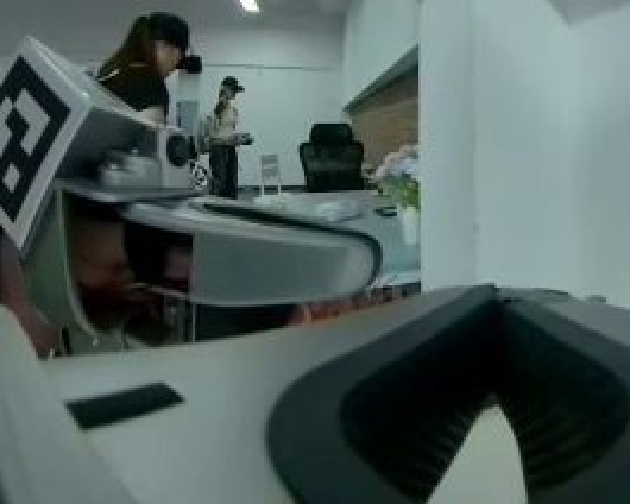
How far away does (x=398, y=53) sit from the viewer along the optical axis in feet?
4.420

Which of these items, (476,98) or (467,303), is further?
(476,98)

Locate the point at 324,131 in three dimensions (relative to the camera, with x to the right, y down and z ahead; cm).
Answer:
(3.9, -98.9, 306.5)

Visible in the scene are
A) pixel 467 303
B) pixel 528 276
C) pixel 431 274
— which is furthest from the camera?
pixel 431 274

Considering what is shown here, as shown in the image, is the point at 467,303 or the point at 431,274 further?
the point at 431,274

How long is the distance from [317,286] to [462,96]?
506mm

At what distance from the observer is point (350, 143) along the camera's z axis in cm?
300.7

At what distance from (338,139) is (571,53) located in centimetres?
268.6

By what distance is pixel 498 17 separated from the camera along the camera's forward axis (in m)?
0.431

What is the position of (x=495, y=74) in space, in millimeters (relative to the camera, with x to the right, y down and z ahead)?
(266, -268, 462)

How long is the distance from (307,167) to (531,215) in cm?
263.7

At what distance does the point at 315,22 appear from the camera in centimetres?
483.0

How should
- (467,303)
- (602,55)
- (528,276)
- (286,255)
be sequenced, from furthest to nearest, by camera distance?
(528,276) > (602,55) > (286,255) > (467,303)

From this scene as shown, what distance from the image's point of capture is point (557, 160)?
49.9 cm

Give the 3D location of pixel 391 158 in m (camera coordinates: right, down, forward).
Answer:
(0.223, -0.284, 1.101)

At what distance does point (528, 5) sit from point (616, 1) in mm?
159

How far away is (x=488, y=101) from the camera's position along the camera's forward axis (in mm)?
477

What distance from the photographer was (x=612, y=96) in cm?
36.1

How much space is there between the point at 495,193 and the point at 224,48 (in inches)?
221.63

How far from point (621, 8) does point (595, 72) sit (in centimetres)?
11.6

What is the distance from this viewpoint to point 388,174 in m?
1.107

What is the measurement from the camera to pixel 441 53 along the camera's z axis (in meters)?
0.628

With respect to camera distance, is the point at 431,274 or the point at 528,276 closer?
the point at 528,276
